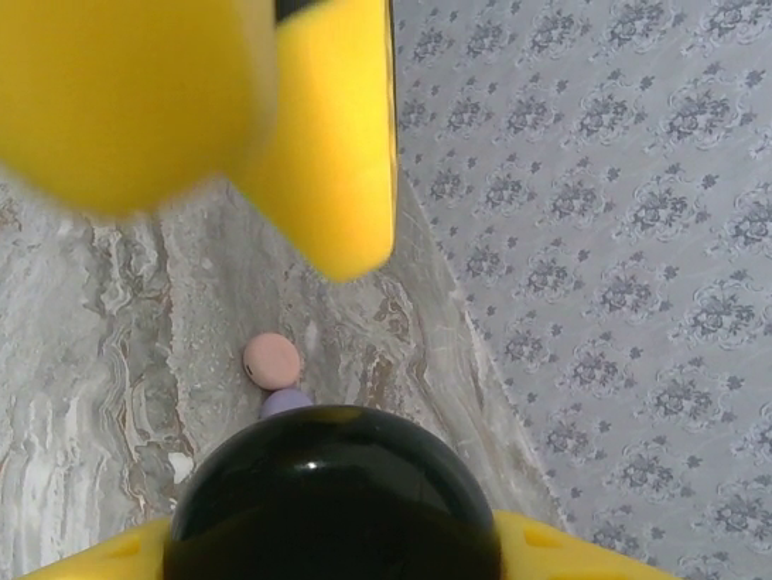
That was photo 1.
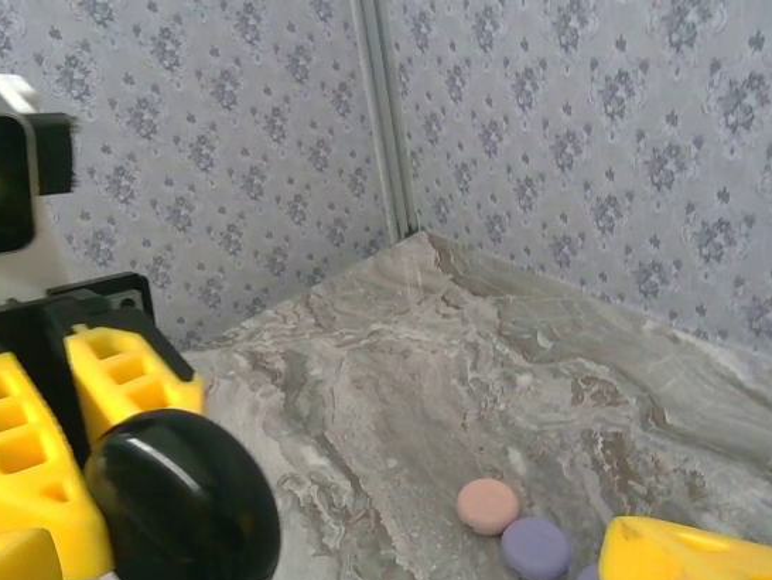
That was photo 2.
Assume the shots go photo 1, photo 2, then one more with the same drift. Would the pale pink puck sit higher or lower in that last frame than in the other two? lower
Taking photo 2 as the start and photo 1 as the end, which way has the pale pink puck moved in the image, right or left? left
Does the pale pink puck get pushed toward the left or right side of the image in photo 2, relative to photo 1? right
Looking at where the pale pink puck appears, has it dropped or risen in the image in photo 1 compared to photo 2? risen
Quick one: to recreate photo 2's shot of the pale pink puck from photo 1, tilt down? no
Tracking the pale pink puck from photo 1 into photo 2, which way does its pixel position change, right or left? right
